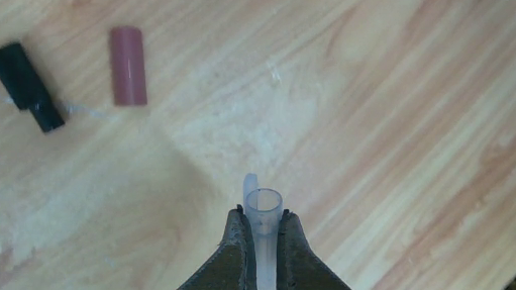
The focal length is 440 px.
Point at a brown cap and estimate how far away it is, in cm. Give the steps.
Position in the image: (127, 39)
Edges: (124, 26), (130, 104)
Apparent span = sqrt((130 - 124)**2 + (104 - 26)**2) = 78 px
Real span ~ 2.9 cm
Depth = focal length * real span / apparent span = 440 * 2.9 / 78 = 16.4 cm
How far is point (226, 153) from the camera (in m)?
0.196
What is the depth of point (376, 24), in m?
0.209
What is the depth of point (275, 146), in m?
0.203
